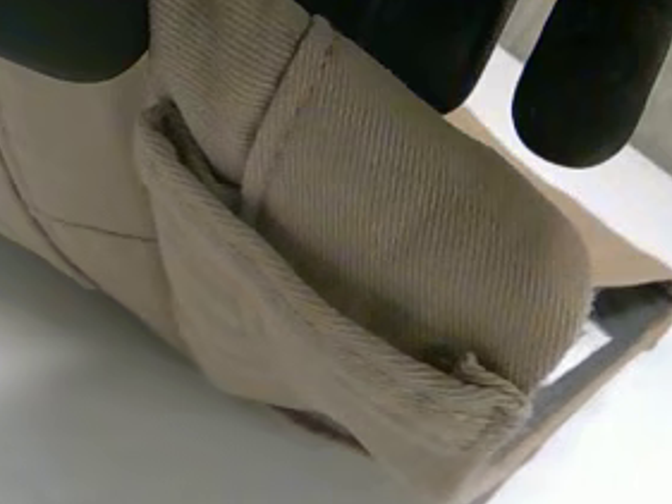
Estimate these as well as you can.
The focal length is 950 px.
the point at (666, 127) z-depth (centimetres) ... 64.3
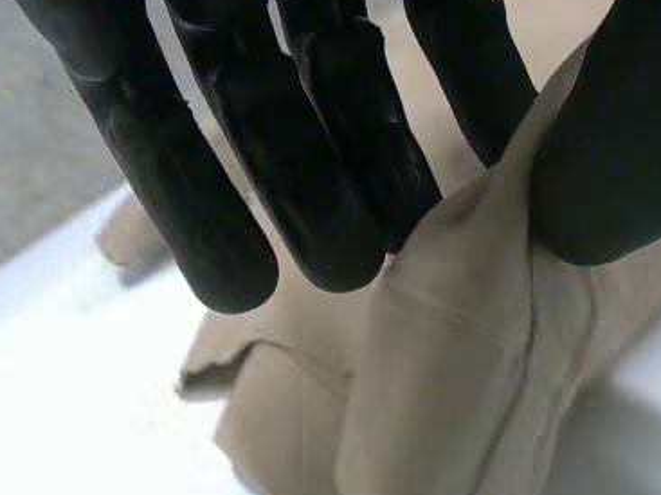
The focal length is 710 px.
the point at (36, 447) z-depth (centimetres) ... 32.0
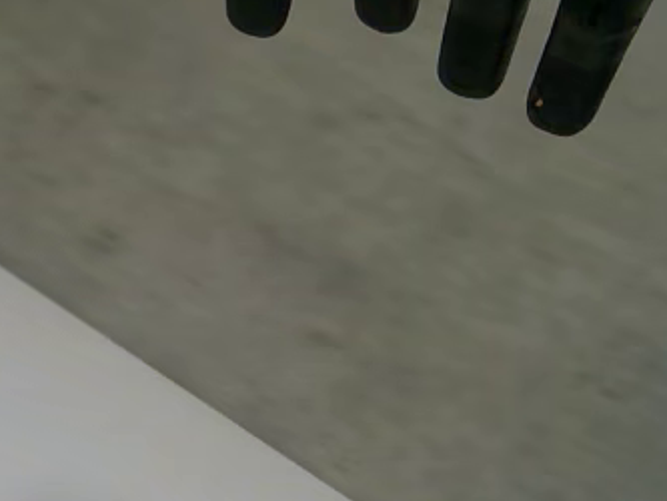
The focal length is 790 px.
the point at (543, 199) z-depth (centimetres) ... 68.1
